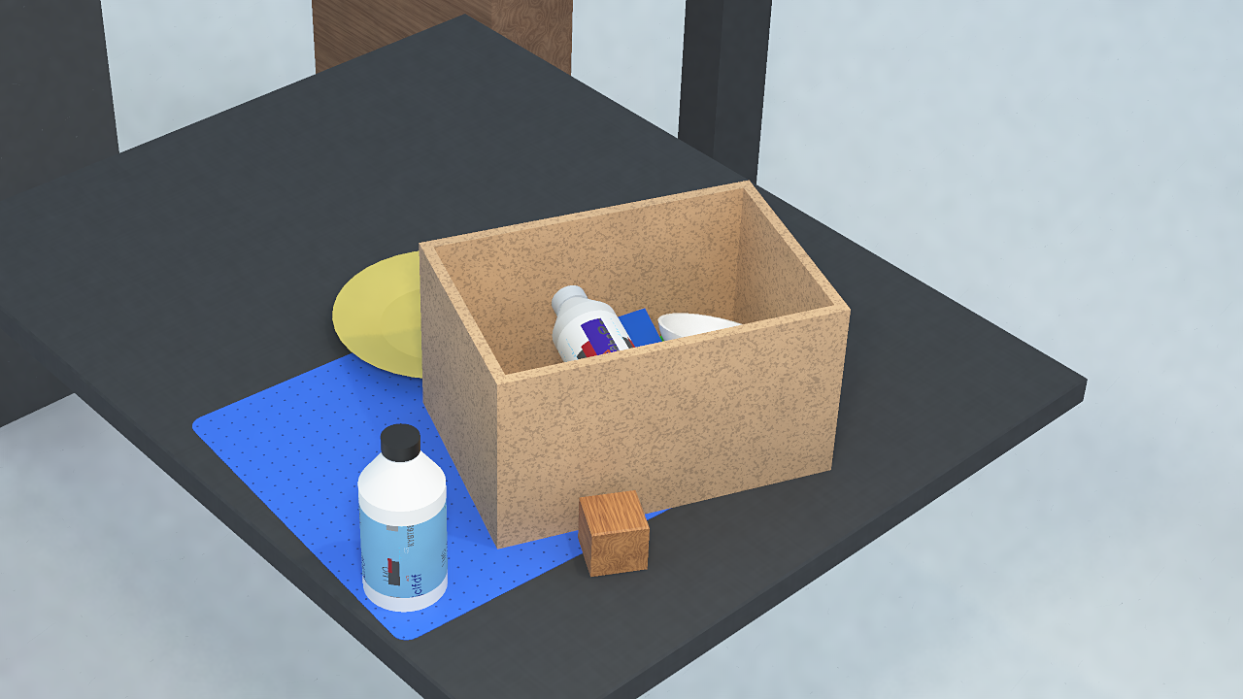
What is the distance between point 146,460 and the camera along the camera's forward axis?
316.9cm

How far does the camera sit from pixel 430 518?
167.4 centimetres

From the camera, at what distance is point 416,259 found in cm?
207.3

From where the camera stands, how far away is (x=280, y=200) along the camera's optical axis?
2.171 m

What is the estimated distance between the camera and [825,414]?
1832mm

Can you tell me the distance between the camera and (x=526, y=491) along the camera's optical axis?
1.756 metres

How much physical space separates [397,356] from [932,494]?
19.18 inches

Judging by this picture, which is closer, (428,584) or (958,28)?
(428,584)

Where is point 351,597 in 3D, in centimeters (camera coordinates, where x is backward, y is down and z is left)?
(-173.2, 19.5, 21.3)

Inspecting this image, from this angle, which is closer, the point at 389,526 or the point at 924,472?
the point at 389,526

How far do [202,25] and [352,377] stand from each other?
7.791 ft

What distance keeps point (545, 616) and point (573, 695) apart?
3.40 inches

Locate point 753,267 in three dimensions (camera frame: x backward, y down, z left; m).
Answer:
(-1.923, -0.072, -0.115)

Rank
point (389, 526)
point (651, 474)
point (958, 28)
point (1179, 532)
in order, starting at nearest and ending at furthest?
1. point (389, 526)
2. point (651, 474)
3. point (1179, 532)
4. point (958, 28)

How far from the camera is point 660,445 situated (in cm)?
178.1

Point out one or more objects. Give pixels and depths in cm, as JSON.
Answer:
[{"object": "cube", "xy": [613, 533], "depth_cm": 173.4}]

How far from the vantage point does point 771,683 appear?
2861 millimetres

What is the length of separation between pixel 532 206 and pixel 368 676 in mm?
907
